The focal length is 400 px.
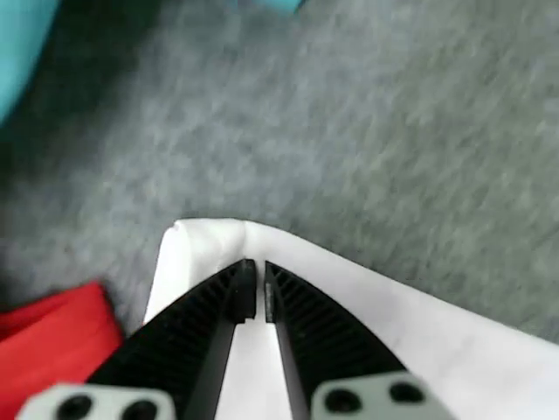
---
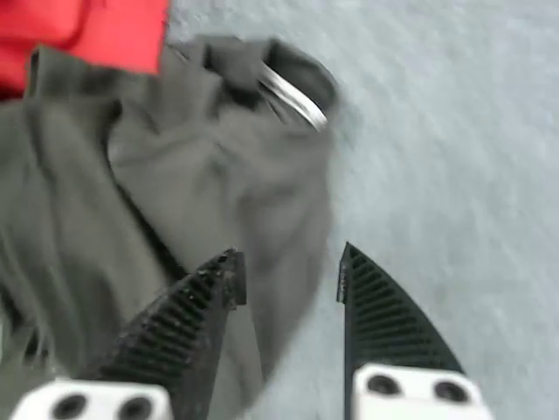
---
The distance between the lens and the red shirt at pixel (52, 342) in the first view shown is 4.2 inches.
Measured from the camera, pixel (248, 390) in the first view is 5.0 inches away.
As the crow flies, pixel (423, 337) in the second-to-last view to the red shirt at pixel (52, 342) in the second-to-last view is 4.2 inches.
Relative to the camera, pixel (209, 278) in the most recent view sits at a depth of 4.6 inches.
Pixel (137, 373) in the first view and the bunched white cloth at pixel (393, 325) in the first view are 3.0 inches apart.
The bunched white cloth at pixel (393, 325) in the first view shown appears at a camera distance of 4.8 inches.
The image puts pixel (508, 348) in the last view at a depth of 10.0 inches.
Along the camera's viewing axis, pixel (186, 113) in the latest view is 8.7 inches out.
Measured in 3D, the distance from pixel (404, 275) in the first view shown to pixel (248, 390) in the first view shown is 2.4 inches.
